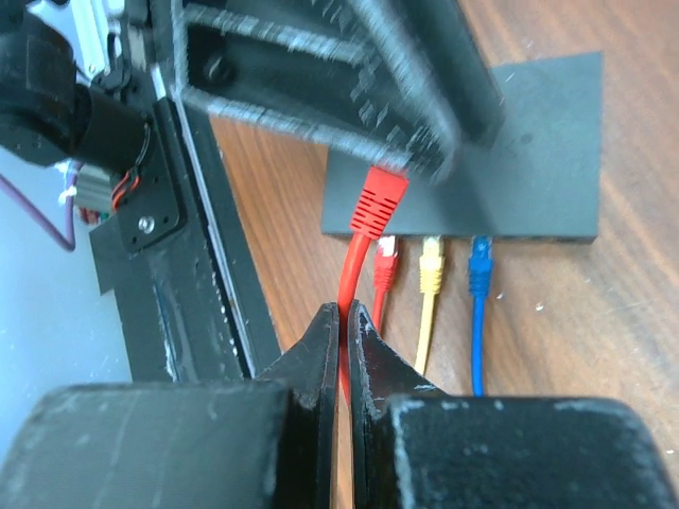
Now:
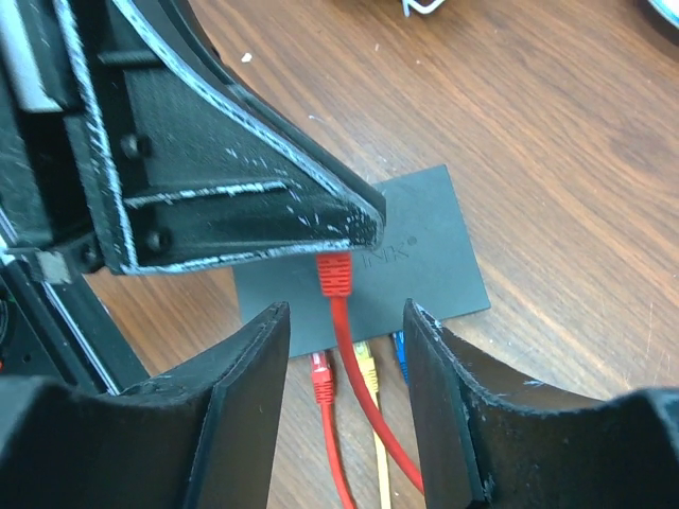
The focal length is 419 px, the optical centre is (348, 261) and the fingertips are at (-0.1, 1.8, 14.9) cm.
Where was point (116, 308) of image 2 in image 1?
[228, 155]
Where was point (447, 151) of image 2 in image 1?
[615, 40]
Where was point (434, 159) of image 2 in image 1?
[592, 48]
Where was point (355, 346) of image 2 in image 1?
[427, 240]
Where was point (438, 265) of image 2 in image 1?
[548, 173]
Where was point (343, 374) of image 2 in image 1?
[407, 269]
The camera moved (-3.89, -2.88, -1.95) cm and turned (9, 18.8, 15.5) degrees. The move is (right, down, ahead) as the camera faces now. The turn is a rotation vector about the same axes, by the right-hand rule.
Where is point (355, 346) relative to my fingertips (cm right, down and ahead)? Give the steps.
In image 1: (427, 240)
Lens distortion: small
Corrected for the turn = (427, 240) rotated by (-9, -18.8, -15.5) degrees = (290, 304)
Disparity in x = 290 − 355 = -65 px
Pixels from centre = 290 − 348 = -58 px
Depth = (focal length × move right − pixels from centre × move ahead) ÷ disparity = (419 × (-3.89) − (-58) × (-1.95)) ÷ (-65) = (-1629.91 − 113.1) ÷ (-65) = -1743.01 ÷ (-65) = 26.8 cm
Right of the camera = (x − centre x) × depth ÷ focal length = (355 − 348) × 26.8 ÷ 419 = 0.4 cm
Down from the camera = (y − centre y) × depth ÷ focal length = (346 − 261) × 26.8 ÷ 419 = 5.4 cm
From the fingertips = (right, down, depth) − fingertips = (0.4, 5.4, 26.8) − (-0.1, 1.8, 14.9) = (0.5, 3.6, 11.9) cm
Between the fingers? no
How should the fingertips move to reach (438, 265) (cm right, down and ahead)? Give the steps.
In image 1: (548, 173)
Lens distortion: small
Corrected for the turn = (548, 173) rotated by (-9, -18.8, -15.5) degrees = (377, 217)
Disparity in x = 377 − 438 = -61 px
Pixels from centre = 377 − 348 = 29 px
Depth = (focal length × move right − pixels from centre × move ahead) ÷ disparity = (419 × (-3.89) − 29 × (-1.95)) ÷ (-61) = (-1629.91 − (-56.55)) ÷ (-61) = -1573.36 ÷ (-61) = 25.8 cm
Right of the camera = (x − centre x) × depth ÷ focal length = (438 − 348) × 25.8 ÷ 419 = 5.5 cm
Down from the camera = (y − centre y) × depth ÷ focal length = (265 − 261) × 25.8 ÷ 419 = 0.2 cm
From the fingertips = (right, down, depth) − fingertips = (5.5, 0.2, 25.8) − (-0.1, 1.8, 14.9) = (5.6, -1.6, 10.9) cm
Between the fingers? no
